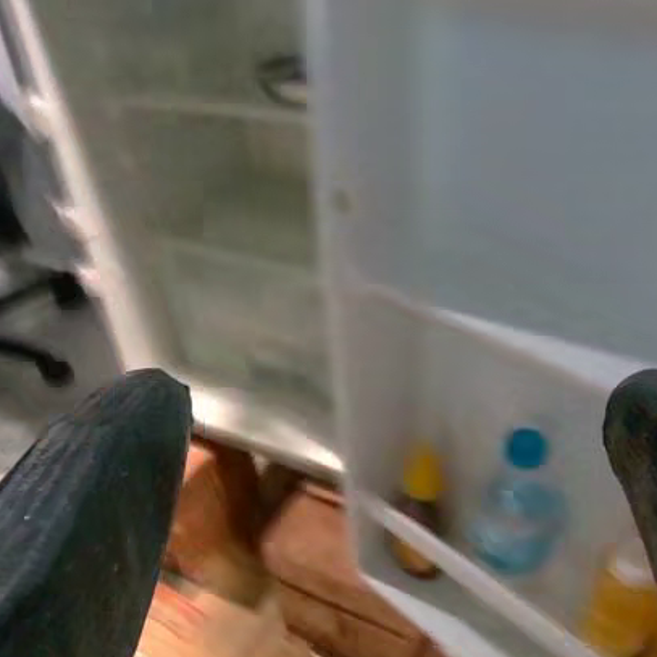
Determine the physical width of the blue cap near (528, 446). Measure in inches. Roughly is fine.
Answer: It's about 1 inch across.
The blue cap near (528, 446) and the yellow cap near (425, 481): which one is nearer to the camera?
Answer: The blue cap is nearer.
